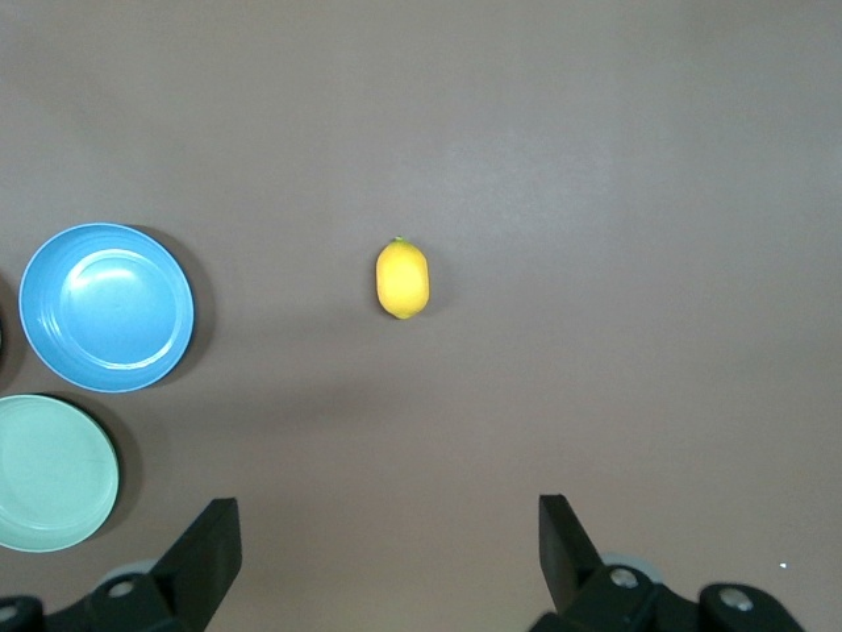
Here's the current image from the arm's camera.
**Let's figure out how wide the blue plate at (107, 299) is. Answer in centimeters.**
~19.5 cm

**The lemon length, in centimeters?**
~9.0 cm

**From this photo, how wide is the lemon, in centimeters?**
~5.6 cm

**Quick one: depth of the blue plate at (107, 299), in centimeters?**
~60.6 cm

